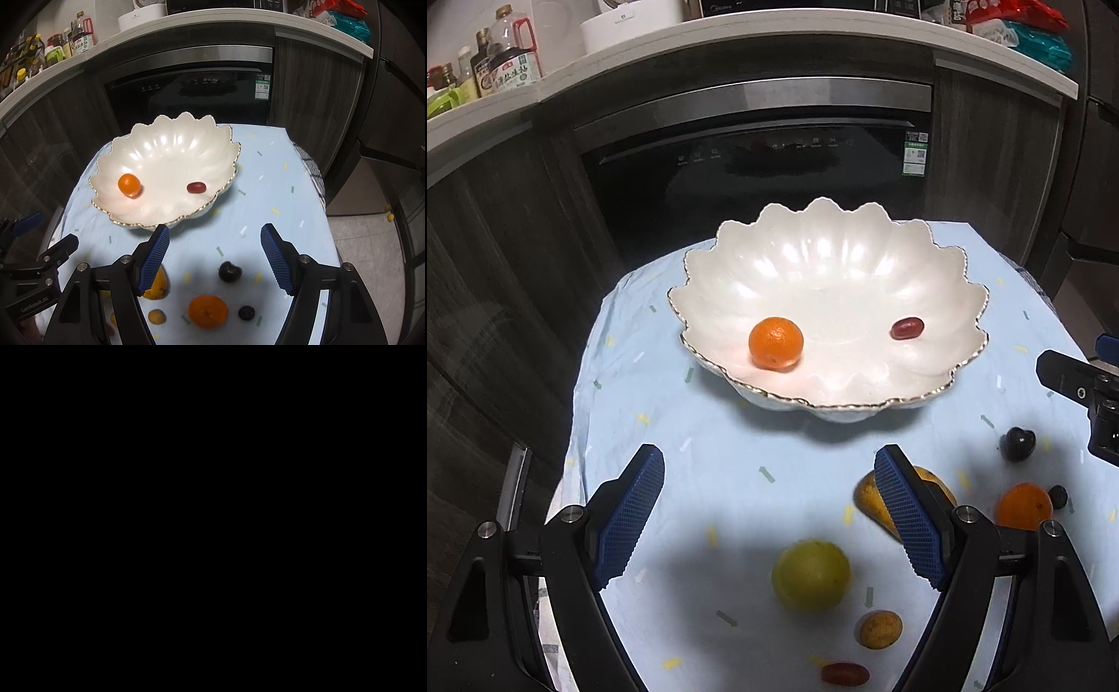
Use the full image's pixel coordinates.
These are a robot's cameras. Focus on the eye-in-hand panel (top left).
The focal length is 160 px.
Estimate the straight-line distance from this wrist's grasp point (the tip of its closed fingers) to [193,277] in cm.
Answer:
11.9

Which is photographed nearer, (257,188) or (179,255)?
(179,255)

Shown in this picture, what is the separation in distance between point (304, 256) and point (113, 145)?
0.382 metres

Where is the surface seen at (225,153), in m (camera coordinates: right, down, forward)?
(0.021, -0.052, 0.297)

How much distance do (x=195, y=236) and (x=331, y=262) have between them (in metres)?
0.216

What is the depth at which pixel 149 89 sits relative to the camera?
456 millimetres

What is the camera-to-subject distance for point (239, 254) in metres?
0.215

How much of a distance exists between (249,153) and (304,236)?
8.17 inches

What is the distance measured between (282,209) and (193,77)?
435 mm

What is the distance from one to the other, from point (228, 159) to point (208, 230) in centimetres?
12.4

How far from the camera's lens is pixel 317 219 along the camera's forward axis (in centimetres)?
22.9

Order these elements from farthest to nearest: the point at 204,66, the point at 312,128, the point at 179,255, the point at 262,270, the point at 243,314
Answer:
1. the point at 312,128
2. the point at 204,66
3. the point at 179,255
4. the point at 262,270
5. the point at 243,314

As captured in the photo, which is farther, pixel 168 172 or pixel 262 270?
pixel 168 172

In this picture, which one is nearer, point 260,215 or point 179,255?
point 179,255

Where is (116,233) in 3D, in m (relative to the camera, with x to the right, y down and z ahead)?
(-0.172, 0.089, 0.243)

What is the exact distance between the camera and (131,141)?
338 millimetres

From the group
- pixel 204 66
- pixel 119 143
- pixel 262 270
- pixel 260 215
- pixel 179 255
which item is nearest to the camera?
pixel 262 270

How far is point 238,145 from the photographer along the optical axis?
0.860 feet

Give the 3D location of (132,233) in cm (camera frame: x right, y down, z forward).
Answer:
(-13.7, 8.6, 24.4)

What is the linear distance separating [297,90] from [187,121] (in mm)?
350

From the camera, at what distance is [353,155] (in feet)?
1.462

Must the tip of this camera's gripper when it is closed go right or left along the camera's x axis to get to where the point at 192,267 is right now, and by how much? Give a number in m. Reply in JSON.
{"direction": "left", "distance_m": 0.032}

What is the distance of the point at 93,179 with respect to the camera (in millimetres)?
244

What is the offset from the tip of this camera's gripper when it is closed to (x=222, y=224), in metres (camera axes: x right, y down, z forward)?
(0.011, 0.029, 0.120)

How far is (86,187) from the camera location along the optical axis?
31.1cm

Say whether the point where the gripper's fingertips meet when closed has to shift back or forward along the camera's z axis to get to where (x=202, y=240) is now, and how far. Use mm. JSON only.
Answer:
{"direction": "forward", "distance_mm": 105}

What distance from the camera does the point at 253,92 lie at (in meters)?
0.439
